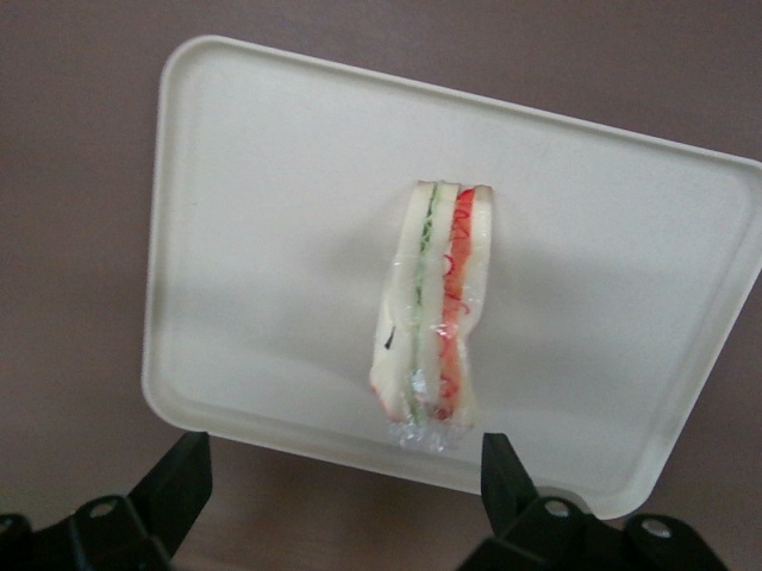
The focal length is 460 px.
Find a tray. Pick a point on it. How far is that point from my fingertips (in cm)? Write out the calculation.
Where the fingertips would meet: at (350, 439), depth ≈ 16.3 cm
Tray: at (262, 214), depth ≈ 30.0 cm
Ahead = object depth − fingertip depth = 30.0 − 16.3 = 13.7 cm
Right of the fingertips ≈ -6.7 cm
Down from the fingertips ≈ -10.3 cm
Straight-line distance = √(ahead² + right² + down²) = √(13.7² + (-6.7)² + (-10.3)²) = 18.4 cm
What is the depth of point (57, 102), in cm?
28.8
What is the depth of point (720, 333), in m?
0.306
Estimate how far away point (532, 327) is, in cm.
31.3
